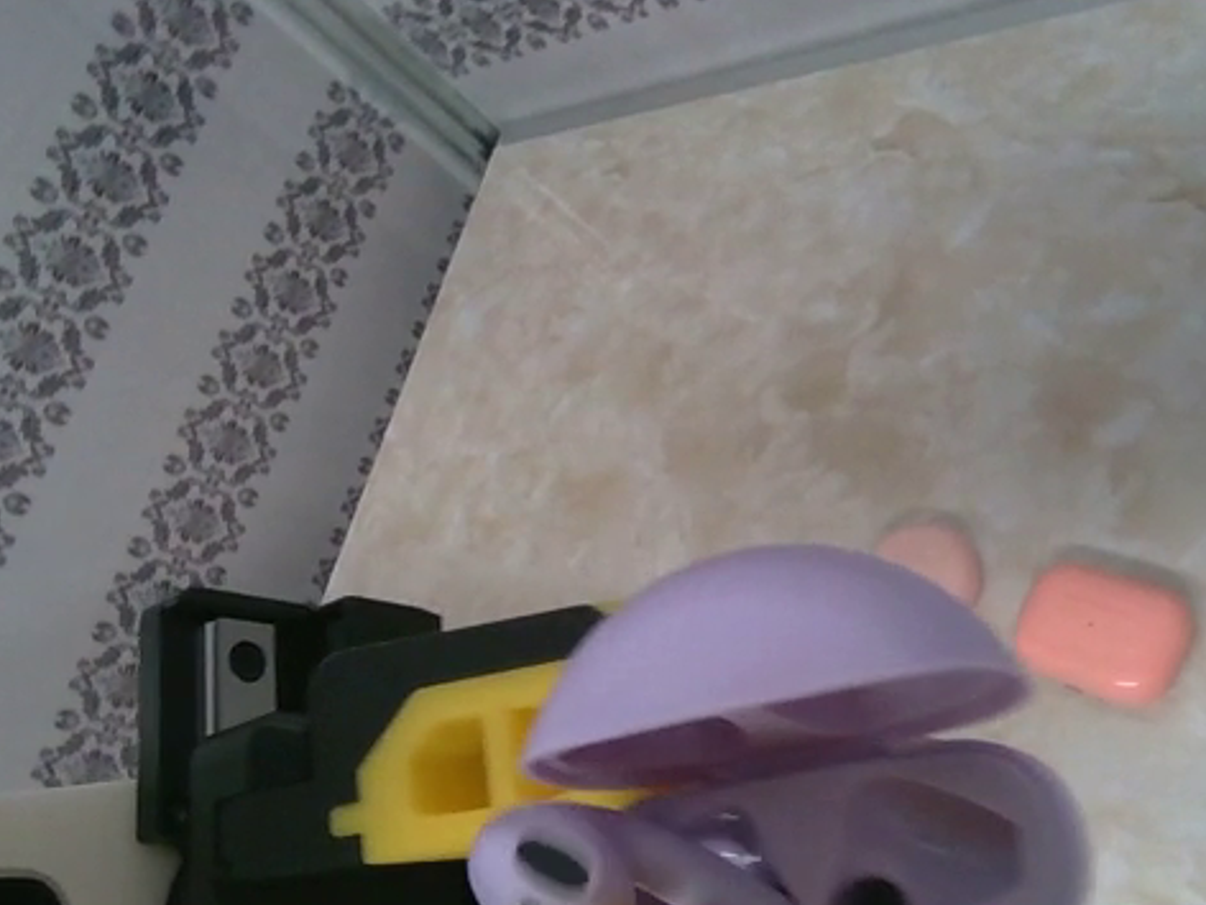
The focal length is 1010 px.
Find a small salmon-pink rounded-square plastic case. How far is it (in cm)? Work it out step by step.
Location: (1102, 632)
Opposite edges: (1023, 611), (1183, 656)
Span in the image = sqrt((1183 - 1023)^2 + (656 - 611)^2) = 166 px
Physical span: about 5.7 cm
Distance = focal length * physical span / span in the image = 1010 * 5.7 / 166 = 34.7 cm
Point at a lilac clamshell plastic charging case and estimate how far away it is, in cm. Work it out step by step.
Location: (772, 688)
Opposite edges: (618, 611), (1084, 888)
Span in the image = sqrt((1084 - 618)^2 + (888 - 611)^2) = 542 px
Physical span: about 4.7 cm
Distance = focal length * physical span / span in the image = 1010 * 4.7 / 542 = 8.8 cm
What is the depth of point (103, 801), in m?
0.13
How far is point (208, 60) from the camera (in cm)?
65.9
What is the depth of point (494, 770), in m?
0.11
